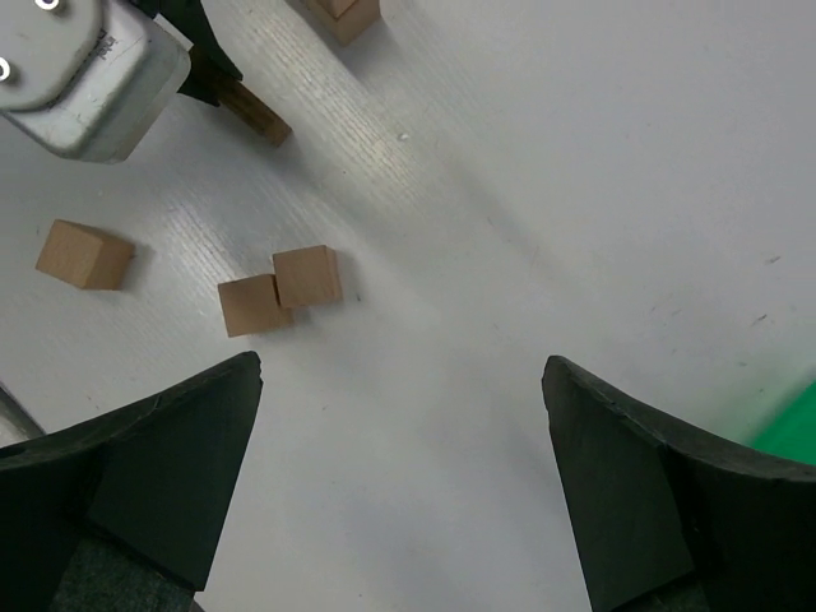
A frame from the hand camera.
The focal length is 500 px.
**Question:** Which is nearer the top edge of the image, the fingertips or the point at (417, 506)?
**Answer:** The fingertips

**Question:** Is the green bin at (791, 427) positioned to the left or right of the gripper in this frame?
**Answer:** Right

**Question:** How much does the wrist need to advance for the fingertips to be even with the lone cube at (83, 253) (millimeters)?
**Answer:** Roughly 109 mm

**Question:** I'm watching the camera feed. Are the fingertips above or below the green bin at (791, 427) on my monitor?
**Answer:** Above

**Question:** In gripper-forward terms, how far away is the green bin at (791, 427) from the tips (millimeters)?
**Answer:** Roughly 41 mm

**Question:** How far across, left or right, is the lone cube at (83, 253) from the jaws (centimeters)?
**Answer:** 17.6 cm to the left

